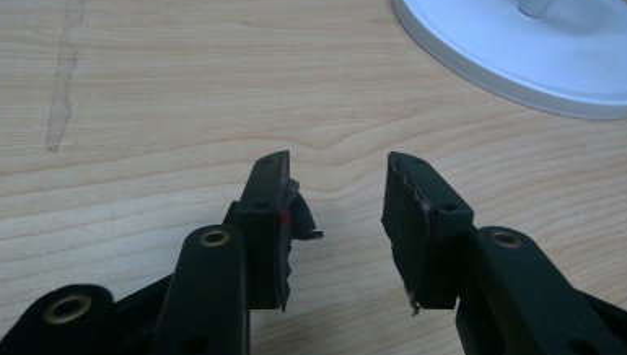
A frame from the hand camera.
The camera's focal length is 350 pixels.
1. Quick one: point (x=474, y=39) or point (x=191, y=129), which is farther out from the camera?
point (x=474, y=39)
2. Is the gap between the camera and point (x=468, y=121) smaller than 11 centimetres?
no
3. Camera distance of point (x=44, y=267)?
12.5 centimetres
